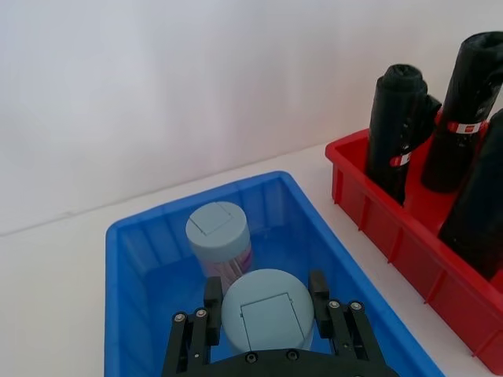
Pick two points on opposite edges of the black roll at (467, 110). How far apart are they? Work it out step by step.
Physical size ≈ 16.1 cm
Opposite edges: (443, 191), (491, 32)
Apparent size = √((491 − 443)² + (191 − 32)²) = 166 px
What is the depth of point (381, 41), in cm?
39.3
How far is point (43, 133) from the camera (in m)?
0.32
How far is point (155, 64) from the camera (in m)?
0.32
